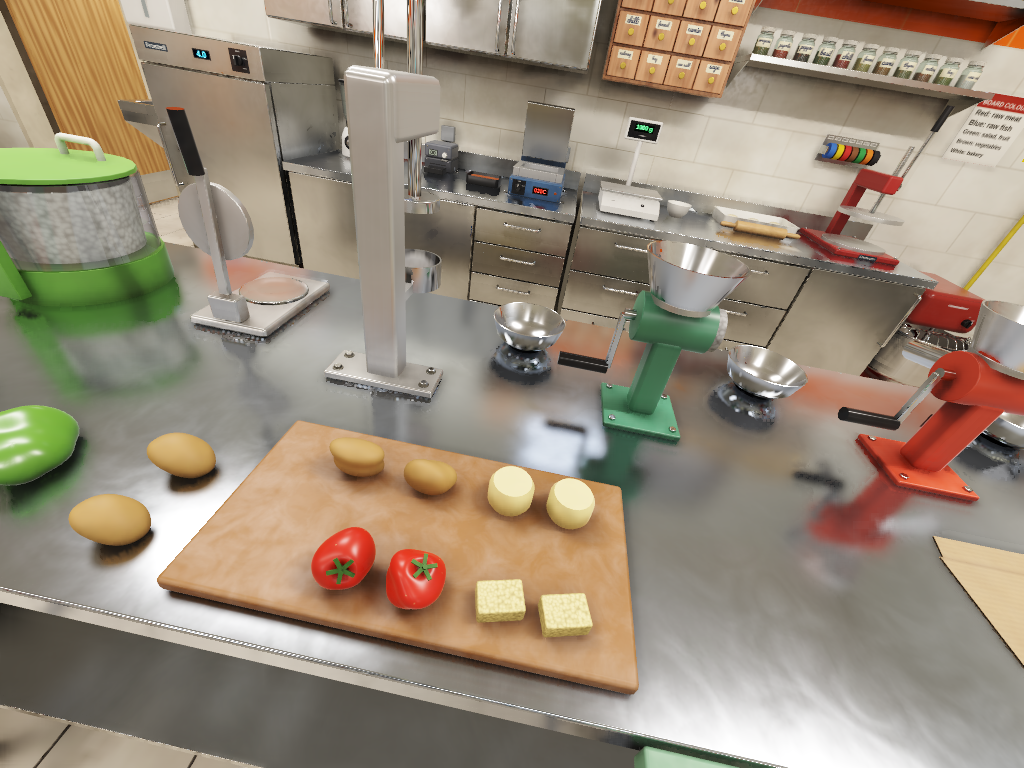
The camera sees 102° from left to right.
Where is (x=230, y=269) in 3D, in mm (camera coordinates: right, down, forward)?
(-709, -288, 1044)

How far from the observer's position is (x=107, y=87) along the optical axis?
3.277 m

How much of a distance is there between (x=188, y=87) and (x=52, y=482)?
233.1cm

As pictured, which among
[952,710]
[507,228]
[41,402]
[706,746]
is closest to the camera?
[706,746]

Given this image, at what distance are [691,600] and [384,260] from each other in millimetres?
621

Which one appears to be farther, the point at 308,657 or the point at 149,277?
the point at 149,277

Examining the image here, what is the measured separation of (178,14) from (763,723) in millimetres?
3708

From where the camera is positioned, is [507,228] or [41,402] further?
[507,228]

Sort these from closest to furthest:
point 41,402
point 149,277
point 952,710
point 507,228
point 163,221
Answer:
1. point 952,710
2. point 41,402
3. point 149,277
4. point 507,228
5. point 163,221

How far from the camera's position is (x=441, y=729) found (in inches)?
35.67

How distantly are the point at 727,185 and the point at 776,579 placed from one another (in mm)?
2566

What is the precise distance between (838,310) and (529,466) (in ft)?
7.479

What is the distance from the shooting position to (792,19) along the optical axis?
2.024 metres

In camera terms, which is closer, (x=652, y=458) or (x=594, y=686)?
(x=594, y=686)

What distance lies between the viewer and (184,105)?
2.021m

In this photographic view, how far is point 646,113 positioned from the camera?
91.28 inches

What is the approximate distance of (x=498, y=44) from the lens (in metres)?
1.961

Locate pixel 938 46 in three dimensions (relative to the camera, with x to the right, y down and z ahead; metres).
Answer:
(2.061, -1.631, 2.004)

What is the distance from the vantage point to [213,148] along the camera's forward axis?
2.116 meters

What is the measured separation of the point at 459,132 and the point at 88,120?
120.39 inches

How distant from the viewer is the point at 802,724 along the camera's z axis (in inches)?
16.31

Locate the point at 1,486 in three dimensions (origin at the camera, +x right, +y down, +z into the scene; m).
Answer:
(-0.614, 0.123, 0.499)

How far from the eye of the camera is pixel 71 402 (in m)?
0.620
